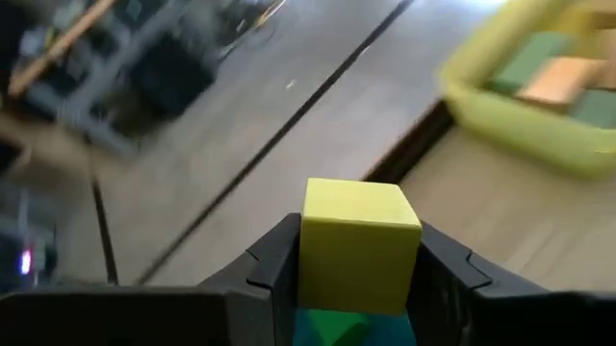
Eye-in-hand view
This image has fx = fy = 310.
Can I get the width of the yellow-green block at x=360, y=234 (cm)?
Approx. 3.0 cm.

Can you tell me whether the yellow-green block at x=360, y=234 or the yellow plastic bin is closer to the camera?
The yellow-green block.

